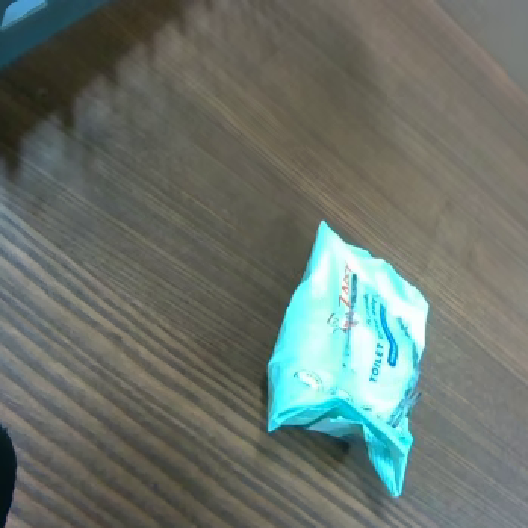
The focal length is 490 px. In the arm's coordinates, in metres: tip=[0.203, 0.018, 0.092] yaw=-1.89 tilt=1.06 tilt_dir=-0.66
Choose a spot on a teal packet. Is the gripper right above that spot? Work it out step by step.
Teal packet: at (342, 368)
Where the gripper would land: (130, 490)
Offset right in the image ~ 0.074 m
Offset up in the image ~ 0.051 m
Image right, in the arm's axes = (cos(yaw), sin(yaw)) = (cos(-1.89), sin(-1.89)) = (-0.314, -0.949)
Image up, in the arm's axes = (-sin(yaw), cos(yaw)) = (0.949, -0.314)
Move = offset right * image right + offset up * image up = 0.074 * (-0.314, -0.949) + 0.051 * (0.949, -0.314) = (0.025, -0.086) m
Goal = tip + move = (0.203, 0.018) + (0.025, -0.086) = (0.228, -0.068) m
Distance to move = sqrt(0.025**2 + (-0.086)**2) = 0.090 m
Lined up (within 0.02 m)? 0.090 >= 0.02, so no
